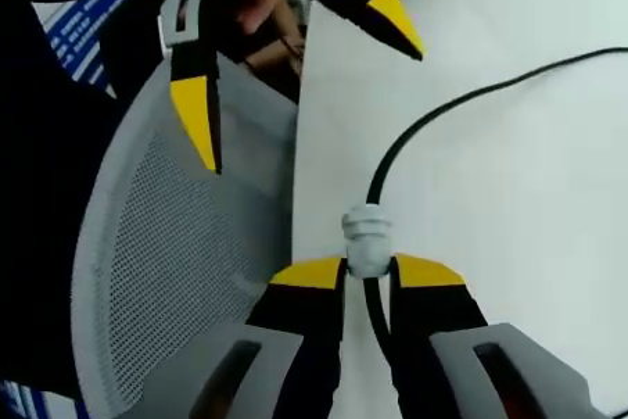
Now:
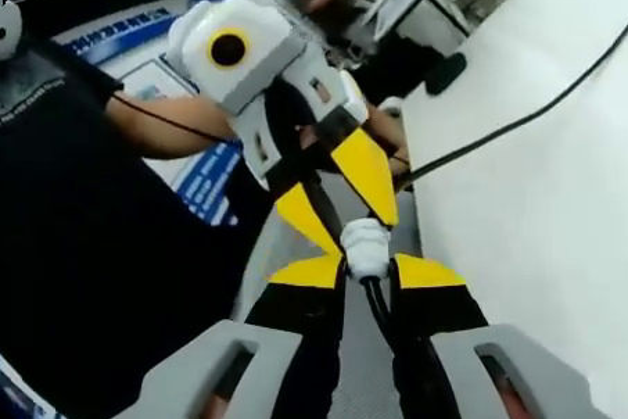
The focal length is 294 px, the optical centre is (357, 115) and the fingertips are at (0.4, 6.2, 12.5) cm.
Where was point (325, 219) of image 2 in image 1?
[212, 125]
